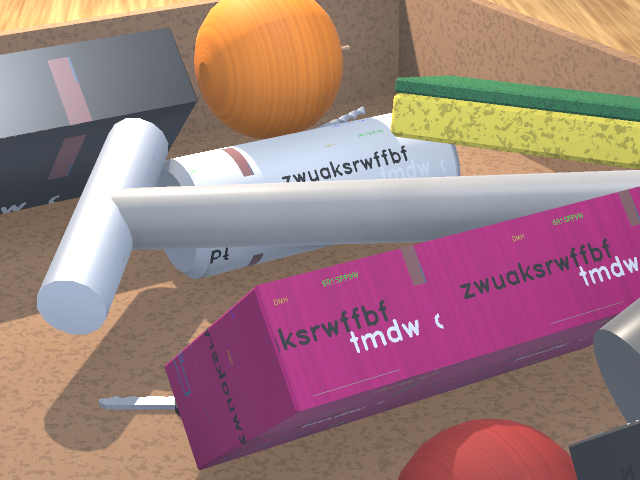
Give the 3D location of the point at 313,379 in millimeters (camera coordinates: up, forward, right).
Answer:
(-40, 405, -2)

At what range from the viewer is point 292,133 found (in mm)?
640

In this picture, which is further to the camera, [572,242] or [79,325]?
[79,325]

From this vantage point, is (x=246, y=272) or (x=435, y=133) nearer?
(x=435, y=133)

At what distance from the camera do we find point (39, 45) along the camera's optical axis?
722mm

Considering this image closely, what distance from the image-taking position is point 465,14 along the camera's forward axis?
2.515ft

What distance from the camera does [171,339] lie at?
56.9 cm

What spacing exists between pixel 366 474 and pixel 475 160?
0.974ft

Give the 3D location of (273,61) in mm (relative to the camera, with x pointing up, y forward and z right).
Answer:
(77, 610, -20)

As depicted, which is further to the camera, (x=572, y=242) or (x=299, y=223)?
(x=299, y=223)

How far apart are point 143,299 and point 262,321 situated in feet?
0.665

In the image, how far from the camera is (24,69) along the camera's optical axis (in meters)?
0.623

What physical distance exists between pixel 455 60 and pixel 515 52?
2.23 inches

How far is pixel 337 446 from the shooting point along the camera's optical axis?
49.6 cm

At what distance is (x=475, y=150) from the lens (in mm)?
756

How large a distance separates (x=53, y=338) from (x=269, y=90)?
0.465ft

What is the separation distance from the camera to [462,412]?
516 millimetres
